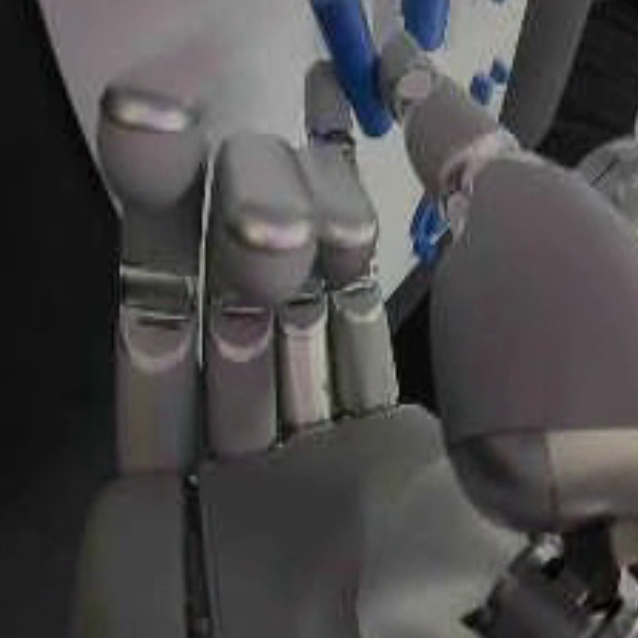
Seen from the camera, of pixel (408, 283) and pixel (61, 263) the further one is pixel (408, 283).
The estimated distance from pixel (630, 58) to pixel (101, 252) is 232.9 cm.
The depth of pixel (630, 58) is 134.4 cm.
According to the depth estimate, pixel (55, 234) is 13.1 cm from the camera.
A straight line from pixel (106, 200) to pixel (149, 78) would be 4.4 cm long.
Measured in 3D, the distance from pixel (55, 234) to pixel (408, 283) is 38.6 cm.
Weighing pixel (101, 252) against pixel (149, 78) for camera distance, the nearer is pixel (149, 78).
